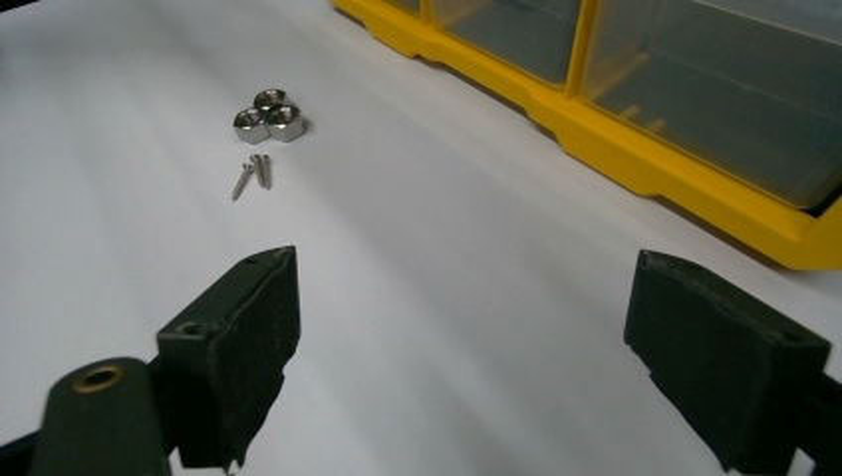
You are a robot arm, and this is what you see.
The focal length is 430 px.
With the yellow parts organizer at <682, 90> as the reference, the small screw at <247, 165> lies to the left in the picture.
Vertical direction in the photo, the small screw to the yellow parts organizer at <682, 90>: up.
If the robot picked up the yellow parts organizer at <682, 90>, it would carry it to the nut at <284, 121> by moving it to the left in the frame.
